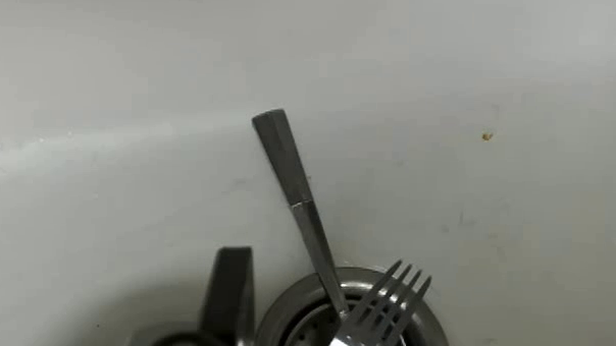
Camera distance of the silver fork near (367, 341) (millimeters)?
Approximately 415 millimeters.
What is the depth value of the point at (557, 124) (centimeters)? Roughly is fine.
That's 46 centimeters.
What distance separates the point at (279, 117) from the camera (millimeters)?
Approximately 433 millimeters.
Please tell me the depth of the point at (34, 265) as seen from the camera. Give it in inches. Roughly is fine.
15 inches.
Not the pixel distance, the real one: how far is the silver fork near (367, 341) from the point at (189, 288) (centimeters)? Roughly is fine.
~10 centimeters
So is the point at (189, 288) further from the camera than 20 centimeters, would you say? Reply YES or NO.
YES
